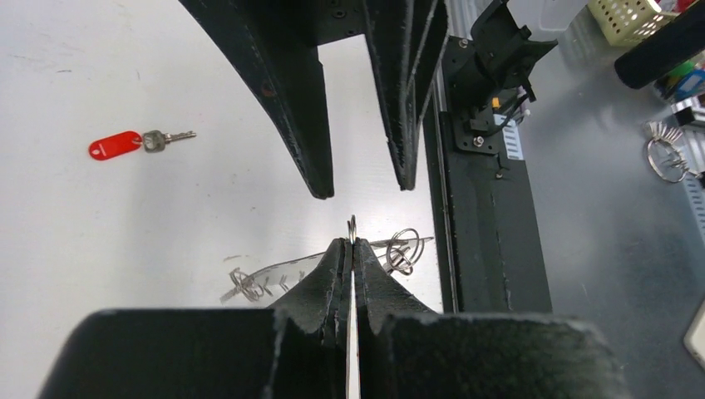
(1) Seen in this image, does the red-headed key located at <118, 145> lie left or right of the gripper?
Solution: left
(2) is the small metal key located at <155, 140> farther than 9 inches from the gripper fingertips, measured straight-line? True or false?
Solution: true
